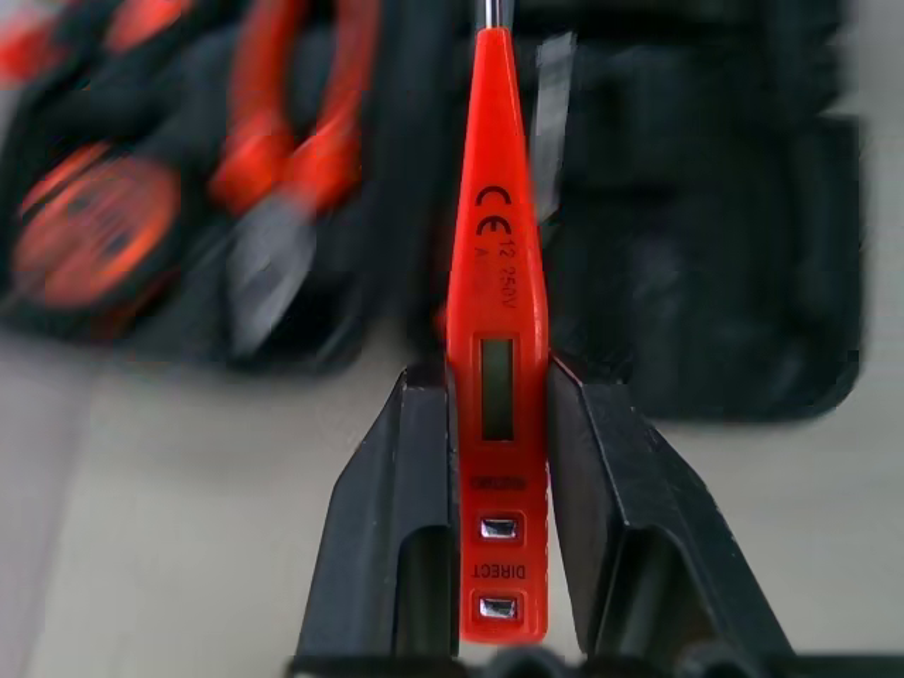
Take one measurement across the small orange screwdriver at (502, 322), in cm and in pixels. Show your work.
Actual span ≈ 1.6 cm
Endpoints: (448, 322), (547, 322)
Span in pixels = 547 − 448 = 99 px
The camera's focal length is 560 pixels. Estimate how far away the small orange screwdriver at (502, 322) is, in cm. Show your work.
Distance from the camera = focal length × actual span ÷ span in pixels = 560 × 1.6 ÷ 99 = 9.1 cm
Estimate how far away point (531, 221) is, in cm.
9.2
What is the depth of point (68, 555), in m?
0.190
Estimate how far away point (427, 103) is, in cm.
18.8
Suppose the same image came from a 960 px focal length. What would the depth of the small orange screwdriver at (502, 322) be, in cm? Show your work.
Distance from the camera = focal length × actual span ÷ span in pixels = 960 × 1.6 ÷ 99 = 15.5 cm
